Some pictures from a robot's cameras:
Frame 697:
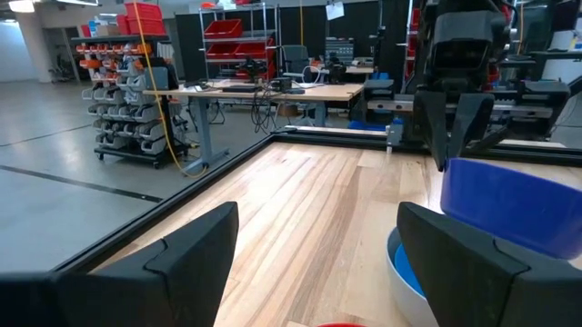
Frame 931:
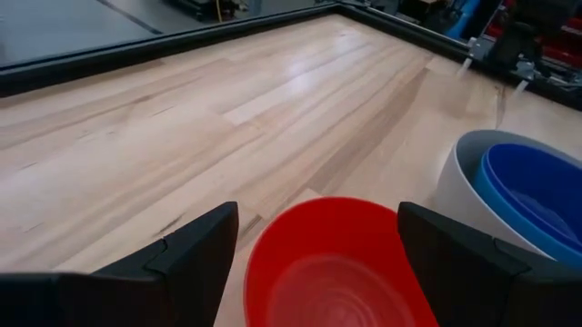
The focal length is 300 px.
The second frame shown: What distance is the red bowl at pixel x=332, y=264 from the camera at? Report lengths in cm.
19.7 cm
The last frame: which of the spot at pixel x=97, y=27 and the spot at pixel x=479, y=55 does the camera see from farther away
The spot at pixel x=97, y=27
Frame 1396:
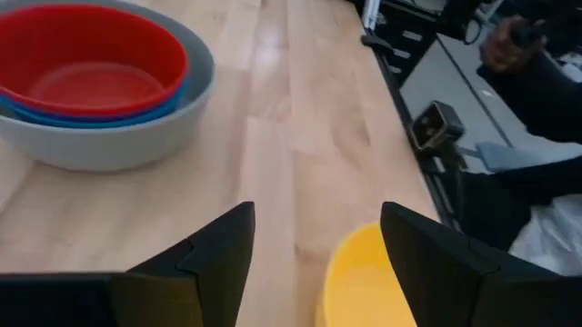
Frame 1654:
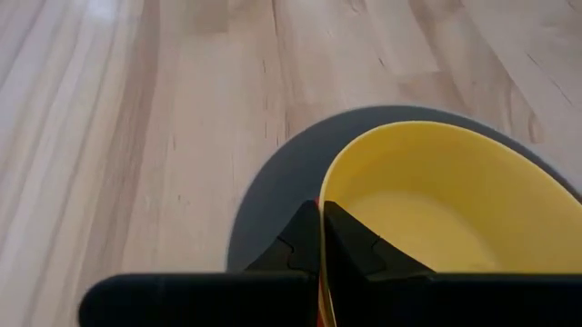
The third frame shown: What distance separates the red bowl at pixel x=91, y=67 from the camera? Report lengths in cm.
23.9 cm
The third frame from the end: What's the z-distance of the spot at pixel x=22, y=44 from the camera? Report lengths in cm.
189.8 cm
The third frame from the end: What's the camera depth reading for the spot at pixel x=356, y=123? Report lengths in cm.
34.5 cm
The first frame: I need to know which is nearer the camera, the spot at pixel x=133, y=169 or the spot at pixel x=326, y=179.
The spot at pixel x=326, y=179
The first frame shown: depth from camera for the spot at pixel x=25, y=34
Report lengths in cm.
521.7 cm
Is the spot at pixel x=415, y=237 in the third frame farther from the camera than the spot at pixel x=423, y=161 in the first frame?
No
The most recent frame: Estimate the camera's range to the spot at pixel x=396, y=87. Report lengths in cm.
24.2 cm
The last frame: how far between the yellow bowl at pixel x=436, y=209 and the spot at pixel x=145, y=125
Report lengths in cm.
21.9 cm
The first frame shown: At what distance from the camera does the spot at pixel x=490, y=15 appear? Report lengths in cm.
26.1 cm
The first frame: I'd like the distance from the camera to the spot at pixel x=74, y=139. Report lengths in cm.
400.3 cm
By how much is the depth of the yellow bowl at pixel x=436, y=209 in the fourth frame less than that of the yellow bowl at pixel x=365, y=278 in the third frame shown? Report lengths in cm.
7.8 cm
